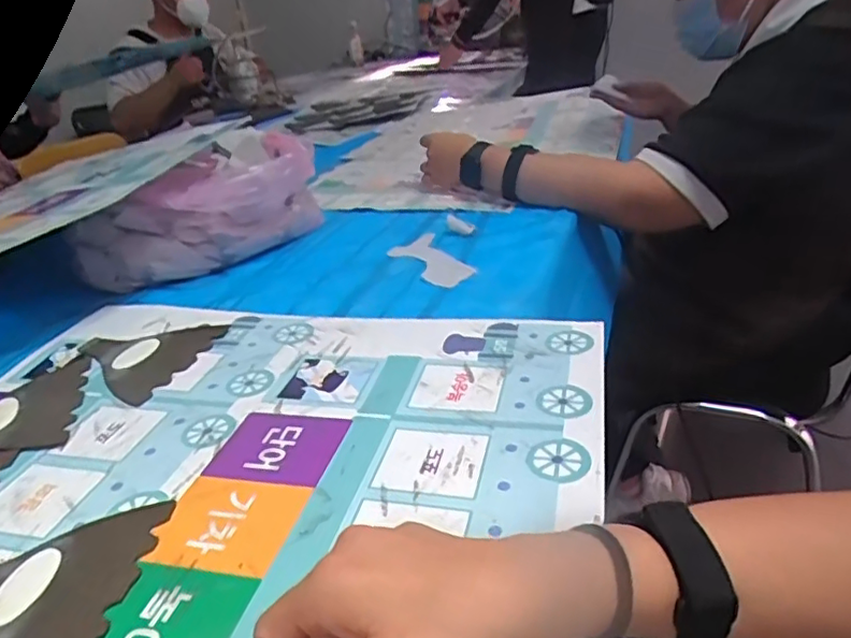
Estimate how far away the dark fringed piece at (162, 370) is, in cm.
58.3
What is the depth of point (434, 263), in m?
0.709
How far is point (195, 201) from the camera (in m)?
0.701
